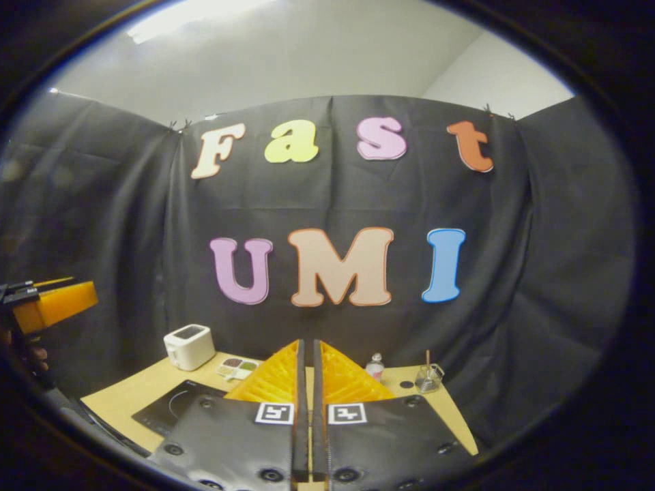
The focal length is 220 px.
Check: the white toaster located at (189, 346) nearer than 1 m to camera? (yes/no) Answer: Yes
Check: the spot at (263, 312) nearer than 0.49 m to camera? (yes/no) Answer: No
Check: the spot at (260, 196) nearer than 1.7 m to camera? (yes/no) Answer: Yes
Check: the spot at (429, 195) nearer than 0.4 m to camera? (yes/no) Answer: No
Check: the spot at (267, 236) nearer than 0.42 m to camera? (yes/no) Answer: No
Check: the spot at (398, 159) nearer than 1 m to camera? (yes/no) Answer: Yes
